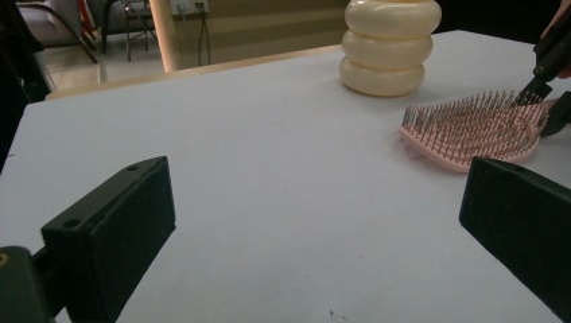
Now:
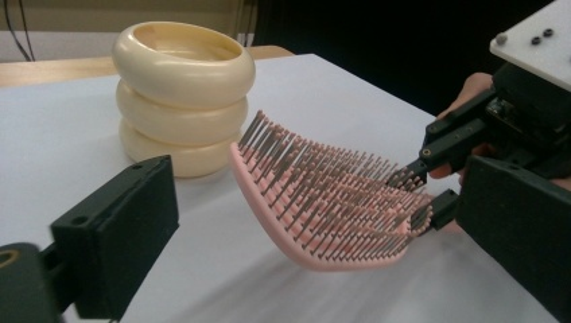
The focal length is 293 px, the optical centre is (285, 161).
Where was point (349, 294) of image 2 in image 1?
[537, 156]
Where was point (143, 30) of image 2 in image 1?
out of view
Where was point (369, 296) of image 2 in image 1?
[558, 158]
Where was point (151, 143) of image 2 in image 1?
[364, 71]
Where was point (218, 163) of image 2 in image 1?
[407, 86]
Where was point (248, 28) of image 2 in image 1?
hidden
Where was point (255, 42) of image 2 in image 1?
hidden
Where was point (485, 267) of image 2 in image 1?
out of view
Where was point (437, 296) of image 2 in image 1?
out of view
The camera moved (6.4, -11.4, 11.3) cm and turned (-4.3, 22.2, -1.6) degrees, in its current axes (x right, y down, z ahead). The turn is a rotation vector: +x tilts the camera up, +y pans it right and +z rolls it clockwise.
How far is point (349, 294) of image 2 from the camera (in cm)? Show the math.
Same point in image 1: (537, 156)
Lens distortion: small
With the camera's turn undone = (537, 156) rotated by (4.3, -22.2, 1.6) degrees = (384, 141)
Shift in y = 141 - 294 = -153 px
Pixels from centre = 141 - 161 = -20 px
Depth = (focal length * move down - pixels from centre * move ahead) / shift = (293 * (-11.4) - (-20) * 11.3) / (-153) = (-3340.2 - (-226)) / (-153) = -3114.2 / (-153) = 20.4 cm
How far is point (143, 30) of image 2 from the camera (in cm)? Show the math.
Same point in image 1: out of view, so can't triangulate
Estimated depth: about 22.0 cm
